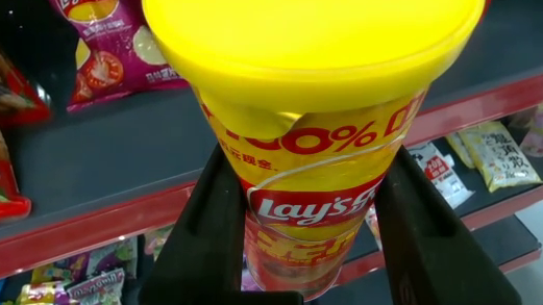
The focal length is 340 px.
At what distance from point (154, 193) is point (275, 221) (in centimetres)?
25.7

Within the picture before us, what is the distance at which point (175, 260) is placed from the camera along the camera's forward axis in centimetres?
7.7

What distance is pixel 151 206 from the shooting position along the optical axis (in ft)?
1.09

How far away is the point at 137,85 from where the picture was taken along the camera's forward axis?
1.417 ft

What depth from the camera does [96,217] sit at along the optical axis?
0.32m

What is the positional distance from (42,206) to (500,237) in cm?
124.2

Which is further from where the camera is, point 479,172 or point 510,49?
point 479,172

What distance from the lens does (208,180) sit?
0.10 metres

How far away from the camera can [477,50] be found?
426 millimetres

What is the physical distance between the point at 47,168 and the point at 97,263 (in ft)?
1.43

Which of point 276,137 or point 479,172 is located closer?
point 276,137

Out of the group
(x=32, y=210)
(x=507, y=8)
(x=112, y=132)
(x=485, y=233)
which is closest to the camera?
(x=32, y=210)

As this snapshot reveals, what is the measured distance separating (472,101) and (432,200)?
0.35m

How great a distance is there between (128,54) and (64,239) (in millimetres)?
216

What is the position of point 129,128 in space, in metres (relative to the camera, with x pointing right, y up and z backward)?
(-0.166, 0.028, -0.401)

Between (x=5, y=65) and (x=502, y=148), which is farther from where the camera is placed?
(x=502, y=148)

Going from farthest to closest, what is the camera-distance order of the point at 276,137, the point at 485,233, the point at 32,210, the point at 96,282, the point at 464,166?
the point at 485,233 → the point at 464,166 → the point at 96,282 → the point at 32,210 → the point at 276,137

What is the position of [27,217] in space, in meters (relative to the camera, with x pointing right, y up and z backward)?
(-0.233, -0.062, -0.331)

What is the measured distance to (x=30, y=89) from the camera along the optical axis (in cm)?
43.5

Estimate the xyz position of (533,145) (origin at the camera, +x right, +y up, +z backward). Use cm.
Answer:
(64.2, 1.8, -80.2)

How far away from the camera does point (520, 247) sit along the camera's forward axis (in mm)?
1058

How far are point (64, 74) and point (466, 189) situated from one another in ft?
2.68

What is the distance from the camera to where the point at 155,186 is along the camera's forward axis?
0.34m
